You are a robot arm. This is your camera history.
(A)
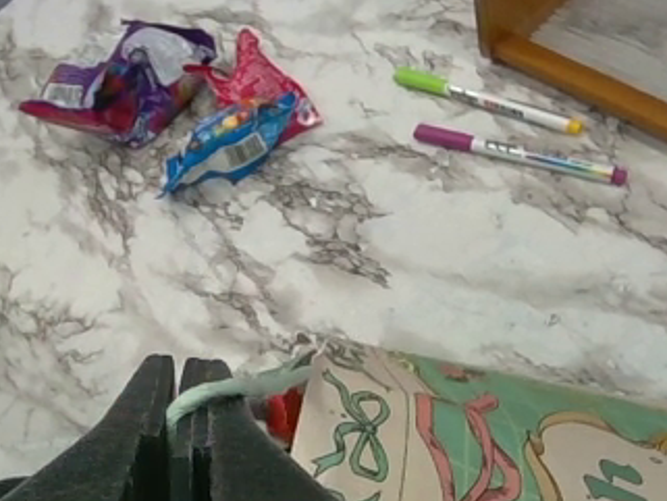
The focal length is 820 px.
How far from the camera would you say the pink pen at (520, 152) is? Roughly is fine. 0.57 m.
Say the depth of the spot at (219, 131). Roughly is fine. 0.59 m.
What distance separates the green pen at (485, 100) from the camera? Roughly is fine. 0.60 m.
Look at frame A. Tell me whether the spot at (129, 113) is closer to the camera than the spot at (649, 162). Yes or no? No.
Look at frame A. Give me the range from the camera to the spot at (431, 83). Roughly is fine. 0.62 m.
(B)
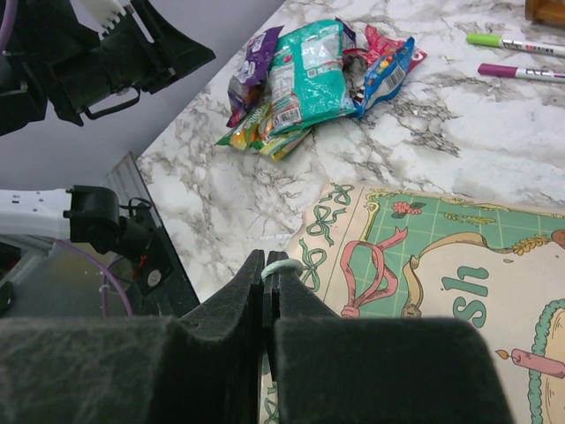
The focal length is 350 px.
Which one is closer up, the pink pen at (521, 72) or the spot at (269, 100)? The pink pen at (521, 72).
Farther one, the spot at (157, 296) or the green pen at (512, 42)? The spot at (157, 296).
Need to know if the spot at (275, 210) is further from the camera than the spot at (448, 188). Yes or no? Yes.
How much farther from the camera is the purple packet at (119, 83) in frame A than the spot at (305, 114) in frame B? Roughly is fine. 0.15 m.
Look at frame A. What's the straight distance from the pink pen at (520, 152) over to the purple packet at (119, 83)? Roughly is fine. 0.31 m.
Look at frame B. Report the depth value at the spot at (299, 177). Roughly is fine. 0.51 m.
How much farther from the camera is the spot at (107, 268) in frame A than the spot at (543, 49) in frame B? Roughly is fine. 0.21 m.
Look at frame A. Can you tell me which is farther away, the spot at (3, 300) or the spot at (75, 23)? The spot at (75, 23).
